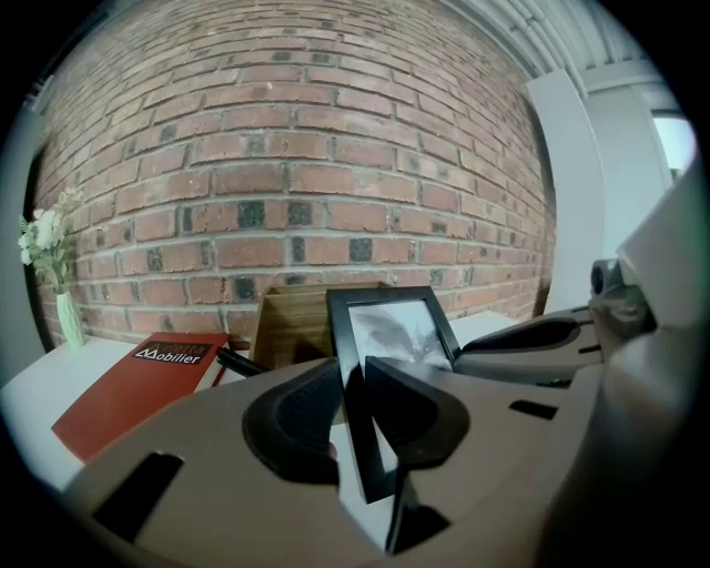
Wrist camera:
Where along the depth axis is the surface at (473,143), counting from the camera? 0.310 m
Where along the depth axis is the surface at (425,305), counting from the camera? 0.143 m
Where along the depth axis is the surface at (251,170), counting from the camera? 0.207 m
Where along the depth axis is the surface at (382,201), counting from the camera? 0.277 m
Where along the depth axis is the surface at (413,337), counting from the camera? 0.128 m
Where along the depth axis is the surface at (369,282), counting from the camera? 0.294 m
